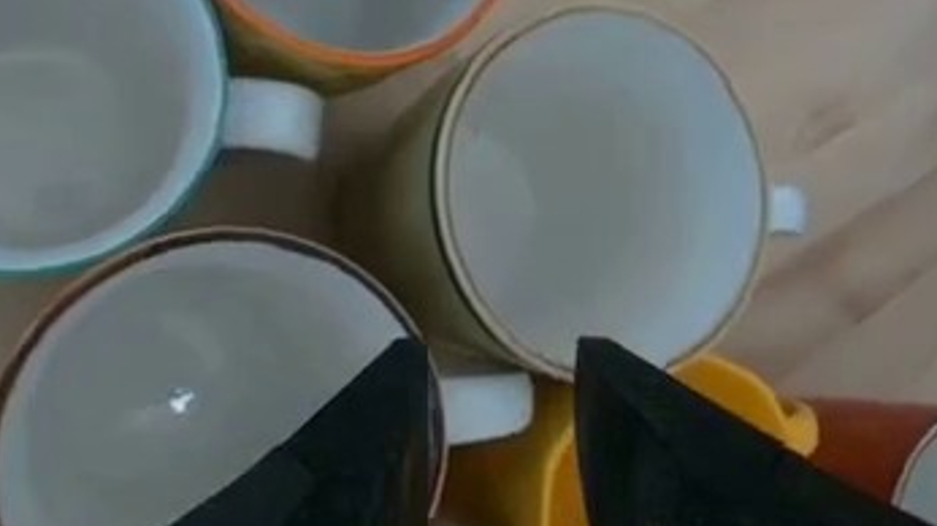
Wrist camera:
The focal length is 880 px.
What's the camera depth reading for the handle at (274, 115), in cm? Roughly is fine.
21
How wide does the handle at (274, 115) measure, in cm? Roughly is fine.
2
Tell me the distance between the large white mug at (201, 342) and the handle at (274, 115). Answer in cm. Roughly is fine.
6
